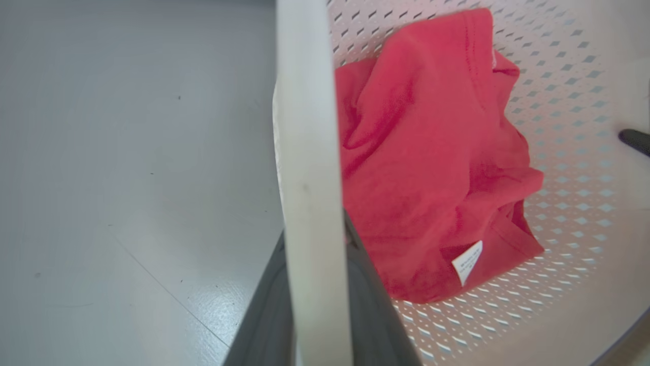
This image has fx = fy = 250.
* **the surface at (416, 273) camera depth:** 0.167 meters.
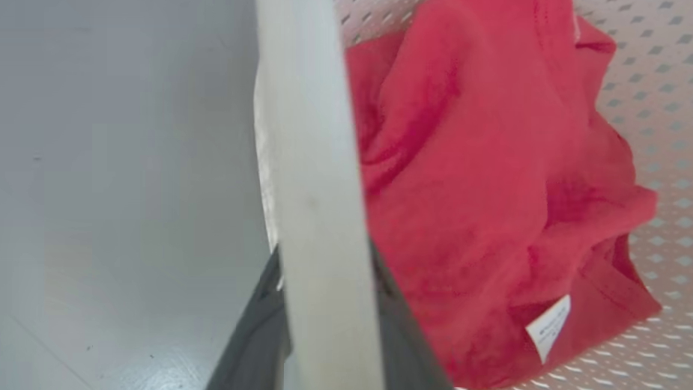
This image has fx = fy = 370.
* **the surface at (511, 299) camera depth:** 0.165 meters.
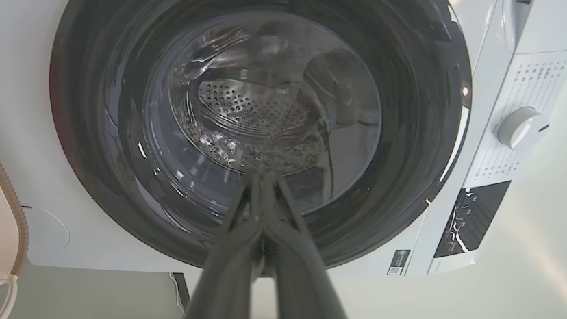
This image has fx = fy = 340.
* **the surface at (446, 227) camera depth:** 0.534 meters.
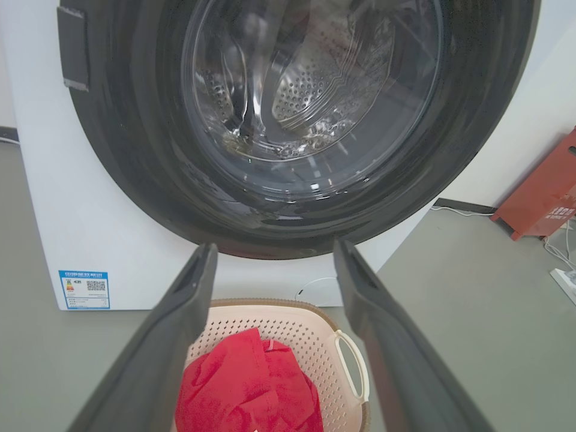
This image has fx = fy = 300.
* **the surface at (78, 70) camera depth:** 0.233 meters.
